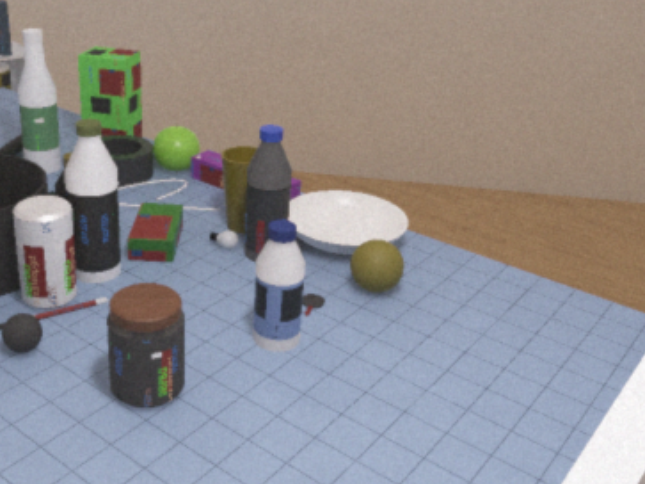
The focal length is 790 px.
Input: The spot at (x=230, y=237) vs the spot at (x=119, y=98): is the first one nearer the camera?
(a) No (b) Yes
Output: b
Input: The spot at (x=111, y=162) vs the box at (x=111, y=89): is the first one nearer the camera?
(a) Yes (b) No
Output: a
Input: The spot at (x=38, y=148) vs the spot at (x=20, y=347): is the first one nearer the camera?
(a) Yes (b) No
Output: b
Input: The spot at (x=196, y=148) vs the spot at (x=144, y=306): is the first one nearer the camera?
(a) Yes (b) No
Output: b
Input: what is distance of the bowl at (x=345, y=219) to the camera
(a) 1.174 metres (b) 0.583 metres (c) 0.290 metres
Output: a
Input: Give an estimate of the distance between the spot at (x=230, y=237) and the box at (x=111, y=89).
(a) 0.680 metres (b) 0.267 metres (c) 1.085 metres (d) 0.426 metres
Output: d
